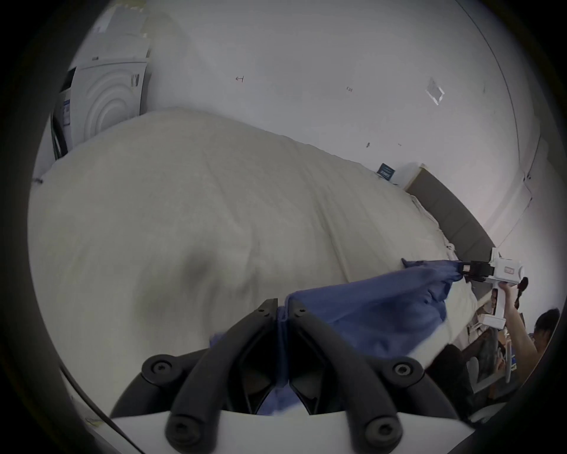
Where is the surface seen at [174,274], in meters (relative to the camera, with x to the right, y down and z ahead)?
(-0.142, 0.060, 0.182)

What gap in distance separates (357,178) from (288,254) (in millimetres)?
706

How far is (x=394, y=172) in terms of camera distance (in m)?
1.23

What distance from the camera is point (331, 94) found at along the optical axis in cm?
80.3

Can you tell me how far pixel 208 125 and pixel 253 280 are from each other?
2.288 feet

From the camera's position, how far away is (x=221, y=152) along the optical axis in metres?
0.44

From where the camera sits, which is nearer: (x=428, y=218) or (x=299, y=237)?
(x=299, y=237)

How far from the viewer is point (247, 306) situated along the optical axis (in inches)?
7.70

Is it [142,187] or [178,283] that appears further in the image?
[142,187]

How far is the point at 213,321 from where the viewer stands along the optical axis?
16.6 cm

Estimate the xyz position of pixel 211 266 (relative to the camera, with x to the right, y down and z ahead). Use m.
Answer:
(-0.099, 0.054, 0.213)

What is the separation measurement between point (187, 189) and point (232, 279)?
7.94 inches

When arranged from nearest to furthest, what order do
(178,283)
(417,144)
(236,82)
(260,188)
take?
(178,283) < (260,188) < (236,82) < (417,144)

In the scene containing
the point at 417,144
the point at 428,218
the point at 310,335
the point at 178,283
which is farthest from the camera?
the point at 417,144

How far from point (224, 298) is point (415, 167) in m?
1.75

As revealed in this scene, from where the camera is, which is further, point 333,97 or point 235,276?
point 333,97

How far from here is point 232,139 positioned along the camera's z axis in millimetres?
547

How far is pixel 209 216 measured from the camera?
0.880 ft

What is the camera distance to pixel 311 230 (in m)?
0.34

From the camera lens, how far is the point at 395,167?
1194mm

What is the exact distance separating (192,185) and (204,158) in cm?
12.5

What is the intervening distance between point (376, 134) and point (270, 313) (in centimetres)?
136.6

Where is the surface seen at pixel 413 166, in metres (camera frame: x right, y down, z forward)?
(1.198, -0.566, 1.180)
